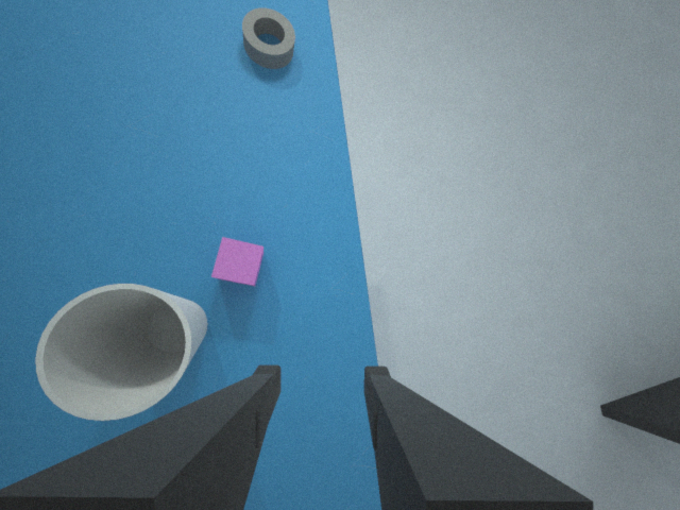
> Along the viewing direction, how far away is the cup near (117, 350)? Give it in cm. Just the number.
19.3
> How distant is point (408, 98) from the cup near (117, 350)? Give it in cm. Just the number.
125.8
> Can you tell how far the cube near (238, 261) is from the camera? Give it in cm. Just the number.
23.5
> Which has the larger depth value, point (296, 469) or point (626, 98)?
point (626, 98)
